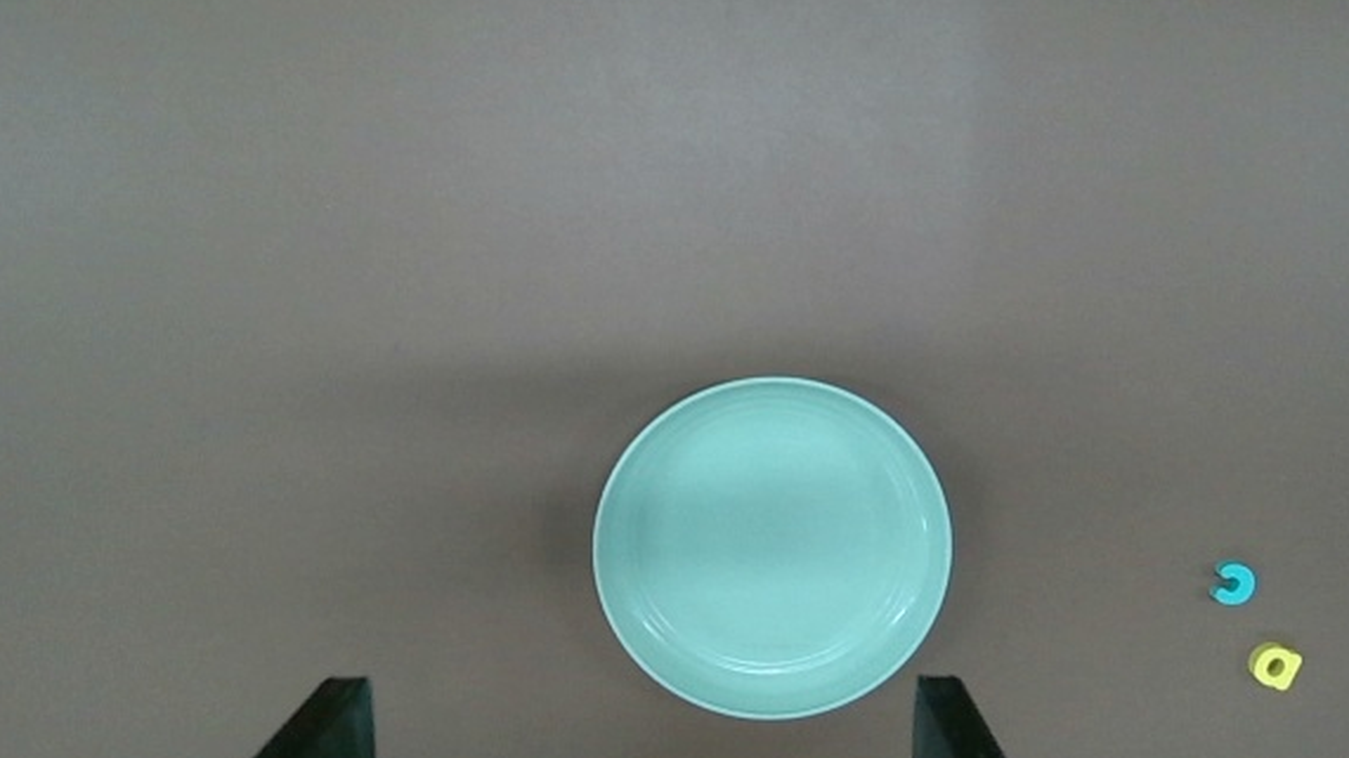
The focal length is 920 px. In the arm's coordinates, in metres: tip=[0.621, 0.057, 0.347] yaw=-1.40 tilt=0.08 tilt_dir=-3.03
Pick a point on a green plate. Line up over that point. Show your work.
Green plate: at (773, 546)
Going straight down, the gripper lands at: (689, 357)
Gap right in the image ≈ 0.046 m
Gap up in the image ≈ -0.109 m
Image right, in the arm's axes = (cos(yaw), sin(yaw)) = (cos(-1.40), sin(-1.40)) = (0.170, -0.985)
Image up, in the arm's axes = (-sin(yaw), cos(yaw)) = (0.985, 0.170)
Move = gap right × image right + gap up × image up = 0.046 × (0.170, -0.985) + (-0.109) × (0.985, 0.170) = (-0.100, -0.064) m
New position = tip + move = (0.621, 0.057) + (-0.100, -0.064) = (0.521, -0.007) m
Length of the move = √((-0.100)² + (-0.064)²) = 0.119 m
Lined up to begin with (within 0.02 m)? 0.119 ≥ 0.02, so no
